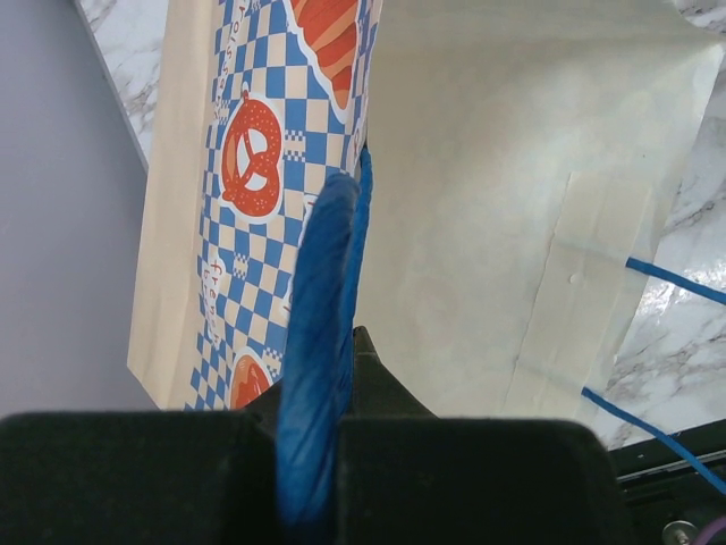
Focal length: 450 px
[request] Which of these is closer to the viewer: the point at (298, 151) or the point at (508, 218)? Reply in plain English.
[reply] Of the two, the point at (298, 151) and the point at (508, 218), the one nearest the camera is the point at (298, 151).
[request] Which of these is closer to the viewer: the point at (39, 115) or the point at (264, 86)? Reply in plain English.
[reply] Of the two, the point at (39, 115) and the point at (264, 86), the one nearest the camera is the point at (264, 86).
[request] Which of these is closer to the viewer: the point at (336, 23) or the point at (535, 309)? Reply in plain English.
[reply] Of the two, the point at (336, 23) and the point at (535, 309), the one nearest the camera is the point at (336, 23).
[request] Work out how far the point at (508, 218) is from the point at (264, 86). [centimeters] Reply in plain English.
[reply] The straight-line distance between the point at (508, 218) and the point at (264, 86) is 26.6 centimetres.
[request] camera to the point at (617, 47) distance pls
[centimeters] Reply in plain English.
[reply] In camera coordinates, the point at (617, 47) has a depth of 34.3 centimetres.
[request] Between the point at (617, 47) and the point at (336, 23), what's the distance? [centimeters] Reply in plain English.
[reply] The straight-line distance between the point at (617, 47) and the point at (336, 23) is 32.4 centimetres.
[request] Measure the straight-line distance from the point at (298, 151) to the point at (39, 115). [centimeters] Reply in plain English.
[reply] Straight-line distance, the point at (298, 151) to the point at (39, 115): 41.9 centimetres.
